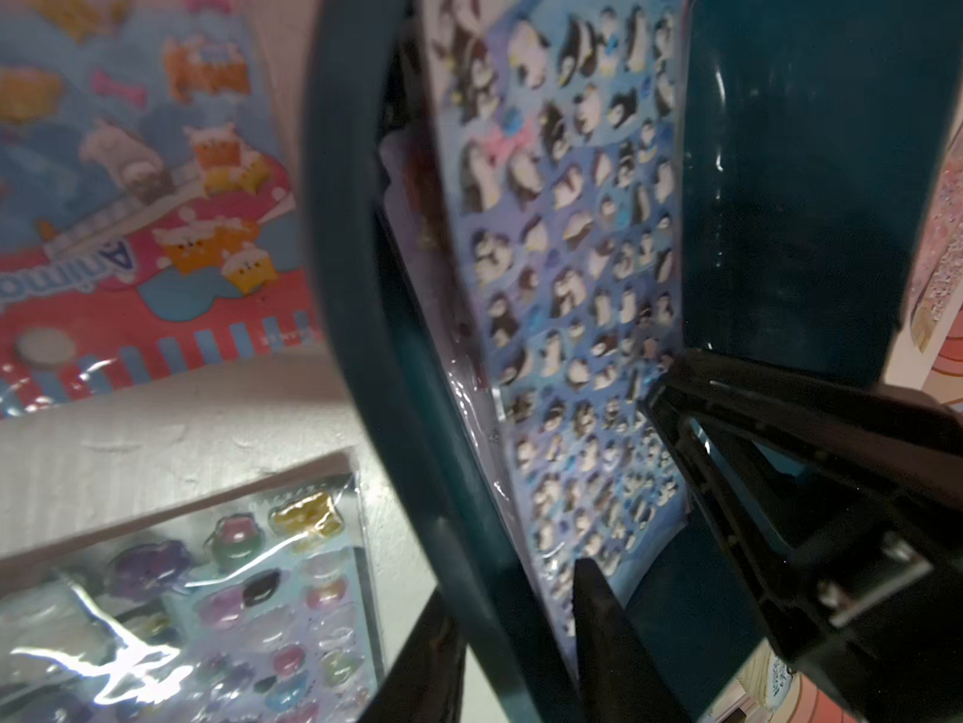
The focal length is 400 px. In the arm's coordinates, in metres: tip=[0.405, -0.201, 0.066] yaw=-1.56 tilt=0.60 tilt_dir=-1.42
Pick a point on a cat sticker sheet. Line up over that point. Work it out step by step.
Cat sticker sheet: pixel (122, 257)
Going straight down, the gripper lands at: (435, 470)
Offset right in the image ~ -0.057 m
Offset up in the image ~ 0.071 m
Image right, in the arm's axes = (cos(yaw), sin(yaw)) = (cos(-1.56), sin(-1.56)) = (0.011, -1.000)
Image up, in the arm's axes = (-sin(yaw), cos(yaw)) = (1.000, 0.011)
Move = offset right * image right + offset up * image up = -0.057 * (0.011, -1.000) + 0.071 * (1.000, 0.011) = (0.070, 0.058) m
Goal = tip + move = (0.405, -0.201) + (0.070, 0.058) = (0.475, -0.143) m
Length of the move = sqrt(0.070**2 + 0.058**2) = 0.091 m
Lined up before the move (within 0.02 m)? 0.091 >= 0.02, so no
